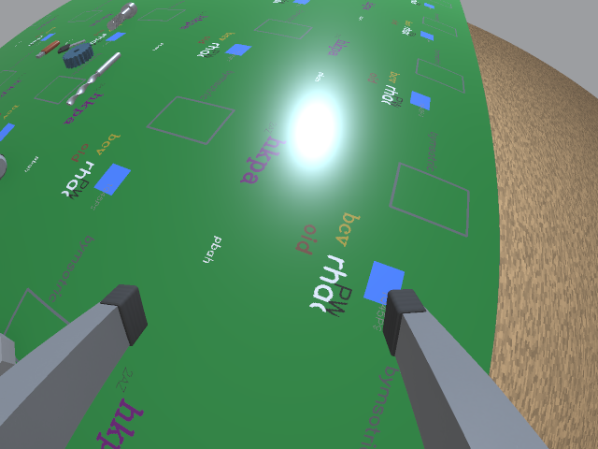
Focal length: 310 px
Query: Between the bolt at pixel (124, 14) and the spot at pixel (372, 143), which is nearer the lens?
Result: the spot at pixel (372, 143)
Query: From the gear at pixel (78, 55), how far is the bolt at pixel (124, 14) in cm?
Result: 11.8 cm
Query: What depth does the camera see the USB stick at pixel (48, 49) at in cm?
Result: 30.2 cm
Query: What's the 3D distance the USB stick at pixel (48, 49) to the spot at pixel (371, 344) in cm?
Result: 54.5 cm
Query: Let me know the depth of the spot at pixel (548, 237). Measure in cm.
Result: 138.5 cm
